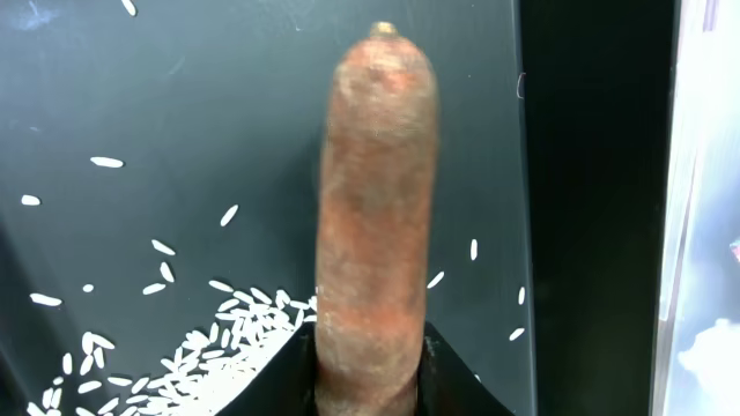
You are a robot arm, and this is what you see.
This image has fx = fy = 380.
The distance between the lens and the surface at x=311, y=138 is 10.8 cm.
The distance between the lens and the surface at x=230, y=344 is 11.9 cm.
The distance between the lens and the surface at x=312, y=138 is 10.8 cm.
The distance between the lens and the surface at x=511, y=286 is 13.5 cm.
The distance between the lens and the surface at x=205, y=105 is 10.1 cm.
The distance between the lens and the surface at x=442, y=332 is 13.4 cm.
